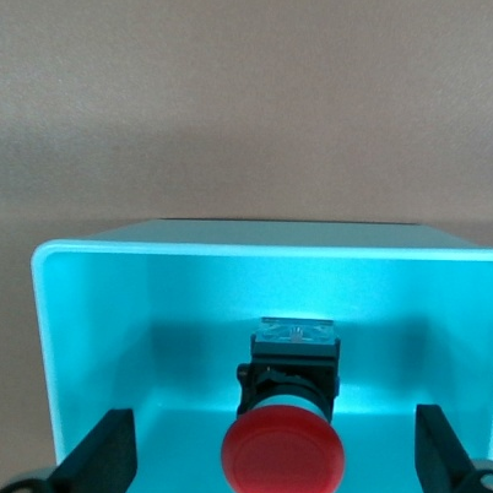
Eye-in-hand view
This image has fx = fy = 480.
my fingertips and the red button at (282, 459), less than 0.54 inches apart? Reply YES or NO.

NO.

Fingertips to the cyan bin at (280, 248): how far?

Around 2.6 inches to the cyan bin at (280, 248).

